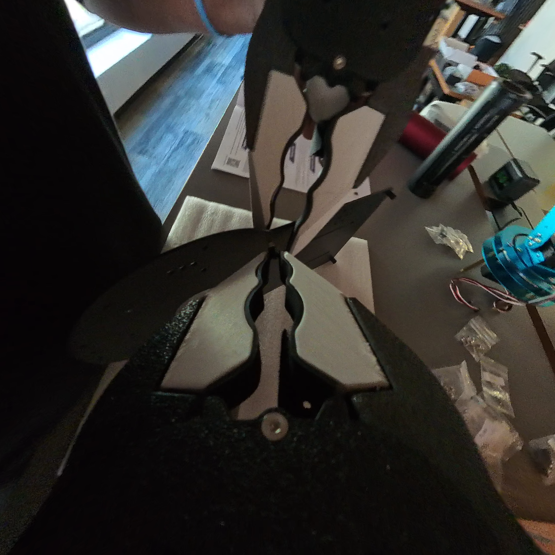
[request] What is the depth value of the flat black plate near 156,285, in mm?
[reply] It's about 124 mm away.
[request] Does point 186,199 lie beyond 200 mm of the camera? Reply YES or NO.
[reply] YES
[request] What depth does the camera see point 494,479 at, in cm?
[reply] The camera is 24.4 cm from point 494,479.
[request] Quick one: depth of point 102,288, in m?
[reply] It's about 0.207 m away.
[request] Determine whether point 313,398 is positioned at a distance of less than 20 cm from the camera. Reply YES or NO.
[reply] YES
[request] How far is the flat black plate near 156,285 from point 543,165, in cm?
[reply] Roughly 237.1 cm.
